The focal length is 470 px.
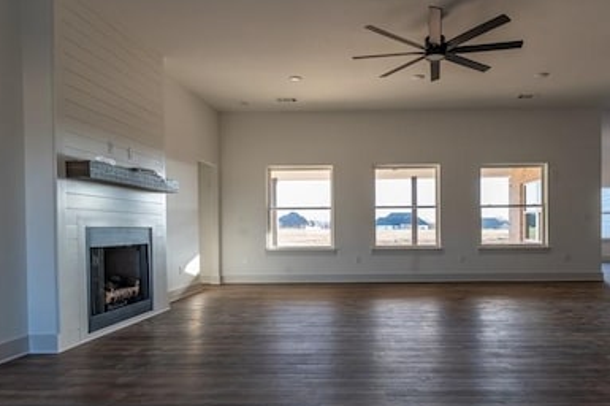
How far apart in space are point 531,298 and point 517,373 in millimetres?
3631

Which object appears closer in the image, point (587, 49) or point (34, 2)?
point (34, 2)

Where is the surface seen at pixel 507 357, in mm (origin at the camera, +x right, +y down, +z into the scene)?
(1537, 1170, 3285)

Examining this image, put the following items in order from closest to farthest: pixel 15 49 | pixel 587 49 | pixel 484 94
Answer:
pixel 15 49 < pixel 587 49 < pixel 484 94

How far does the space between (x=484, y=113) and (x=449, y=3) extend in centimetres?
443

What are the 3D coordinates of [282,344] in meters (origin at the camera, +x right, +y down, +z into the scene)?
(-0.17, 1.23, 4.02)

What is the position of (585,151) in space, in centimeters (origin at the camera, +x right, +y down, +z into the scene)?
(513, -94, 797)

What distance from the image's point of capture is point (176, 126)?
23.3ft

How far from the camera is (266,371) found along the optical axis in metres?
3.24

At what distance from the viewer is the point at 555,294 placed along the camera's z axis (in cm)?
644

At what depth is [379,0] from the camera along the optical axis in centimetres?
436

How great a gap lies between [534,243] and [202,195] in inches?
240

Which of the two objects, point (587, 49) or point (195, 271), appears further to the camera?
point (195, 271)

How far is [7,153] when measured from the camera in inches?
157

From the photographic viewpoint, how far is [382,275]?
845 centimetres

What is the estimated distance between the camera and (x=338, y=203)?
8.65 metres

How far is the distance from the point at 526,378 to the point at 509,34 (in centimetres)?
374

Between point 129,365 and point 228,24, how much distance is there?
3.41 m

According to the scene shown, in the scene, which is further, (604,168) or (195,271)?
(604,168)

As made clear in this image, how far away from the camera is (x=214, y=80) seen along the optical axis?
6989mm

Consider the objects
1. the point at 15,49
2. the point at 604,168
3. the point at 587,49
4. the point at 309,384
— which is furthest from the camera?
the point at 604,168

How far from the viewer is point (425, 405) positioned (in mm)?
2453

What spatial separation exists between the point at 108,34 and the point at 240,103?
336 cm
